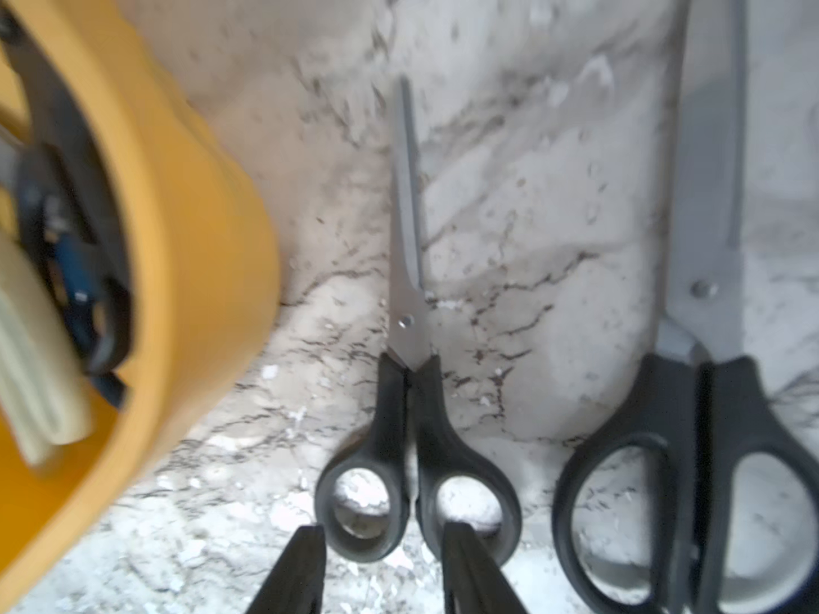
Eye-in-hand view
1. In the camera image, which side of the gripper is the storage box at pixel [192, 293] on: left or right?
Left
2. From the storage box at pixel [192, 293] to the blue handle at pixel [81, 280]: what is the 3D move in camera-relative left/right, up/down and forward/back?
Left: 58 millimetres / up: 9 millimetres / forward: 50 millimetres
